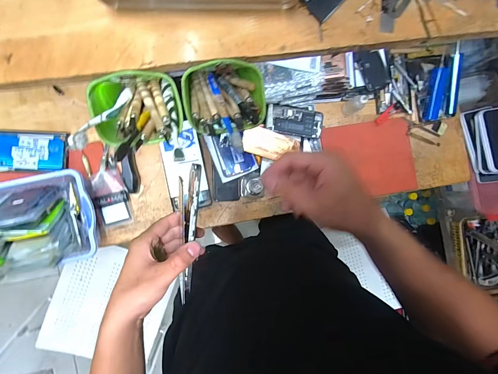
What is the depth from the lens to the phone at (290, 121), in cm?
69.7
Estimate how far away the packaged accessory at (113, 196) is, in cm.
67.2
